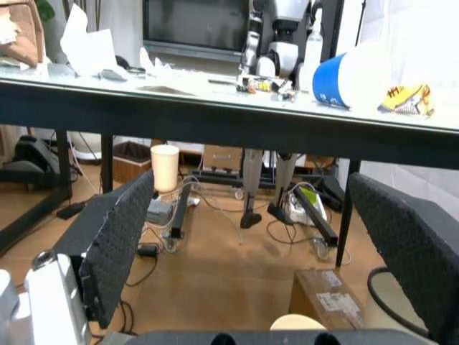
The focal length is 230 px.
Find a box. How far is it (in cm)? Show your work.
Position in the image: (323, 297)
Edge pixels: (290, 299), (356, 299)
Span in the image = 356 - 290 = 66 px
Actual span: about 26.3 cm
Distance = focal length * actual span / span in the image = 230 * 26.3 / 66 = 91.7 cm
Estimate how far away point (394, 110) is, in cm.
46.5
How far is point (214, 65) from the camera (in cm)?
252.5
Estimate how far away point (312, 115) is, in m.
0.307
